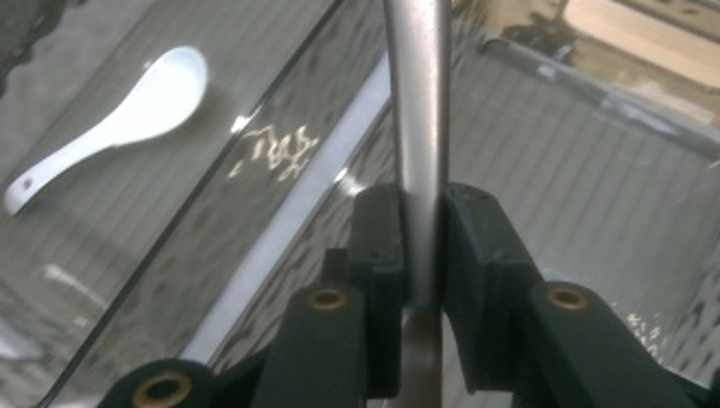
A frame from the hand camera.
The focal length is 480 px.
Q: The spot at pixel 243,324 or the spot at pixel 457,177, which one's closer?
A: That would be the spot at pixel 243,324.
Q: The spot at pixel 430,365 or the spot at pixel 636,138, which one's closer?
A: That would be the spot at pixel 430,365.
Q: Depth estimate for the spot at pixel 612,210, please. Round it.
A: 9 in, roughly.
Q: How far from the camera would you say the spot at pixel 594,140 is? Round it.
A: I'd estimate 10 in.
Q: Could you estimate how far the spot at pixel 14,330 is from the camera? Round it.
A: That's 10 in.
